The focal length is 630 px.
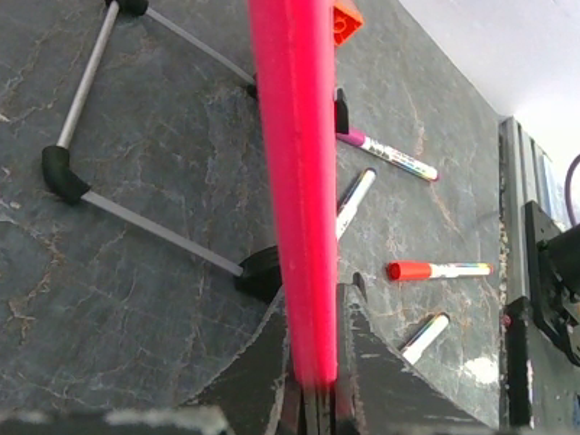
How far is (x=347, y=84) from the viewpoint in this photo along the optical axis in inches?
20.41

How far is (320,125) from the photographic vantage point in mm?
64

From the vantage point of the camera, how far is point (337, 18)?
510 mm

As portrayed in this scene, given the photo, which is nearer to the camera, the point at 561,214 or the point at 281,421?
the point at 281,421

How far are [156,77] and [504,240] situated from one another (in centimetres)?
37.9

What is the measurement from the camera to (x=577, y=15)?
0.746m

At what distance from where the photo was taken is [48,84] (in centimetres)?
28.8

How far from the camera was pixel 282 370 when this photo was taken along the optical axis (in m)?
0.094

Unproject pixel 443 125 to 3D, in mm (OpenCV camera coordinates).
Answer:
(158, -95, 635)

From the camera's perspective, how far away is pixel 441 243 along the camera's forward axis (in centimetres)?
48.3

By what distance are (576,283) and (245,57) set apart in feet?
1.243

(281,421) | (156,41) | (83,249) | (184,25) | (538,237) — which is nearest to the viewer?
(281,421)

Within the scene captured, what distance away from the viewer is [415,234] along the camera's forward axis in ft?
1.505

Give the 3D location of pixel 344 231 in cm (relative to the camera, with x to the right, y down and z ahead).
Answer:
(3.5, 0.9, 39.3)

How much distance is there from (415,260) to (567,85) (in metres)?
0.500

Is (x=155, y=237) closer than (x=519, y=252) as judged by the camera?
Yes

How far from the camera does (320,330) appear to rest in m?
0.085

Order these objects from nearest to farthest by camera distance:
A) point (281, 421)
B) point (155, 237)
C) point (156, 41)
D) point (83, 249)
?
point (281, 421) < point (83, 249) < point (155, 237) < point (156, 41)

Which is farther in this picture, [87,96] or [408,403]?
[87,96]

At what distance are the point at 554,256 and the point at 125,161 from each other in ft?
1.451

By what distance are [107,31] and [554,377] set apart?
411mm

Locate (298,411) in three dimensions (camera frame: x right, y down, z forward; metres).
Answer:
(0.001, 0.024, 0.078)

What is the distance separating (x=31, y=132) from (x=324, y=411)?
228 mm
